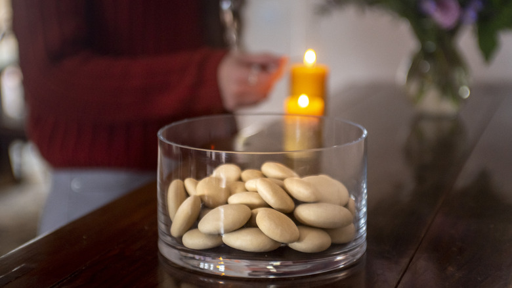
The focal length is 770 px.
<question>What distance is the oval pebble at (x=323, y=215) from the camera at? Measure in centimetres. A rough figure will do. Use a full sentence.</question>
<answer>The camera sees the oval pebble at (x=323, y=215) at a depth of 76 cm.</answer>
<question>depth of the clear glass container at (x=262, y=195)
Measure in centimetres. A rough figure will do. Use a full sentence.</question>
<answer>Along the camera's viewing axis, the clear glass container at (x=262, y=195) is 76 cm out.</answer>
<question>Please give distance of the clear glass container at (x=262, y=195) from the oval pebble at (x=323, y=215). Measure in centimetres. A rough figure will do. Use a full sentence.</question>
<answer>The distance of the clear glass container at (x=262, y=195) from the oval pebble at (x=323, y=215) is about 6 cm.</answer>
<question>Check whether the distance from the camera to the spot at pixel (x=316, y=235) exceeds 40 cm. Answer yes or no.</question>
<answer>Yes.</answer>
